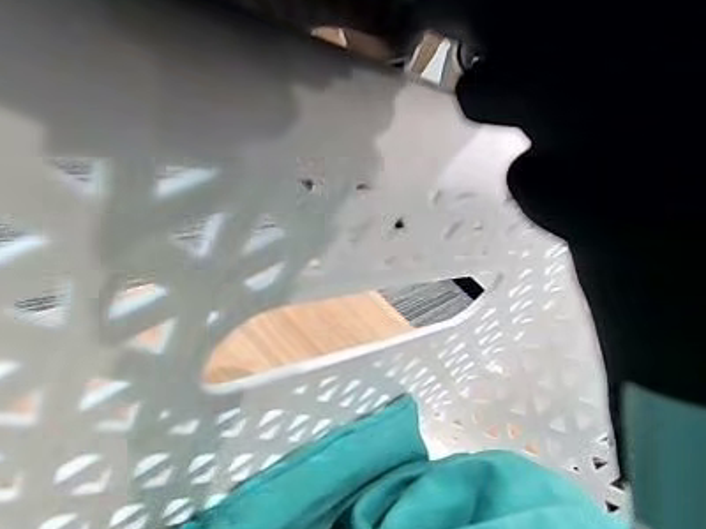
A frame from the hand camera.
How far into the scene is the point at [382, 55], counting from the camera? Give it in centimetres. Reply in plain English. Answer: The camera's distance to the point at [382, 55] comes out to 7.8 centimeters.
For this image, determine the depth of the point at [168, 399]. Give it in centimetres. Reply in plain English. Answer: The distance from the camera to the point at [168, 399] is 9.8 centimeters.
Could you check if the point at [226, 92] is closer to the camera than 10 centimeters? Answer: Yep
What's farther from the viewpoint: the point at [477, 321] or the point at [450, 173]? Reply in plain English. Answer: Of the point at [477, 321] and the point at [450, 173], the more remote from the camera is the point at [477, 321].
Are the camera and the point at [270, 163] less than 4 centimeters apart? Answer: Nope
